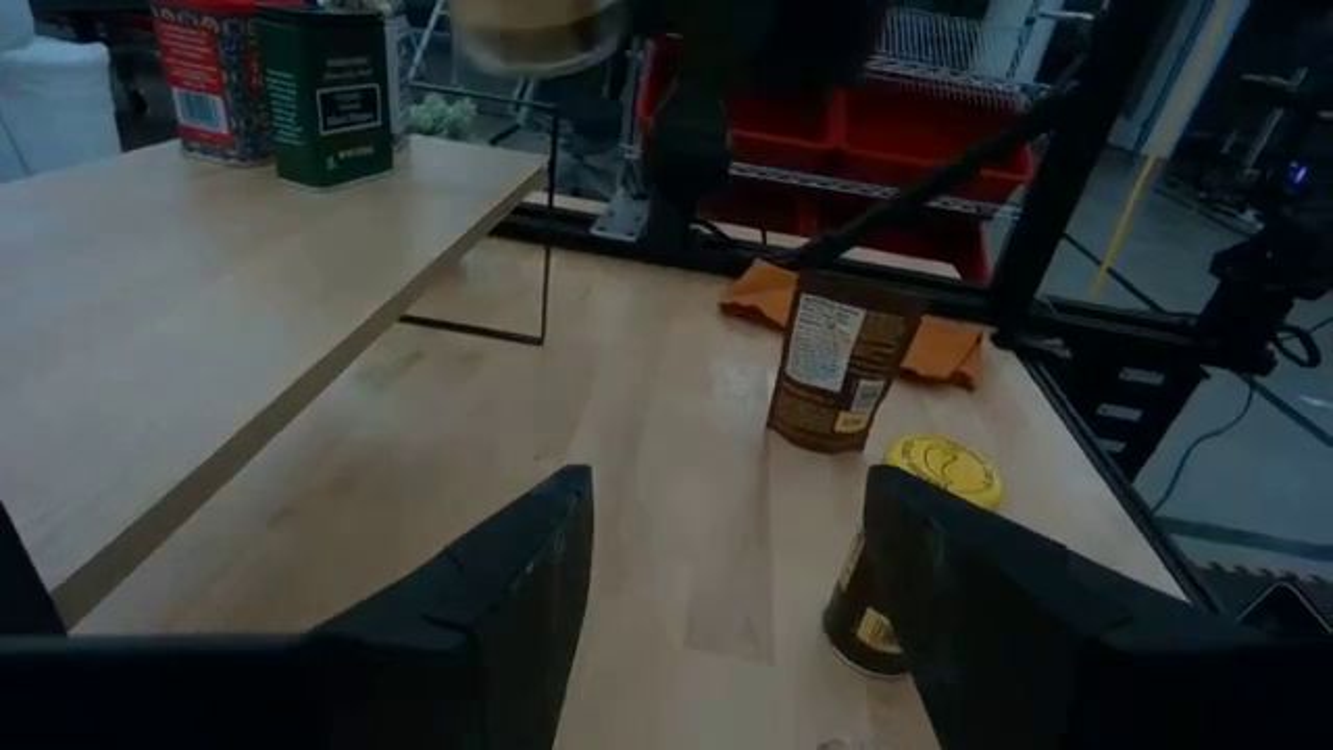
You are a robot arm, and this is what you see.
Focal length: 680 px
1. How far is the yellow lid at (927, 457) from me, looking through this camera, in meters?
Around 0.281m
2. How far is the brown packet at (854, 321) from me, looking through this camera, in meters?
Around 0.421m
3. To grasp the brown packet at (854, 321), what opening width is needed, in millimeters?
Around 73mm
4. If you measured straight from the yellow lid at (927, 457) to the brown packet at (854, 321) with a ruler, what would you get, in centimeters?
Around 15.6cm
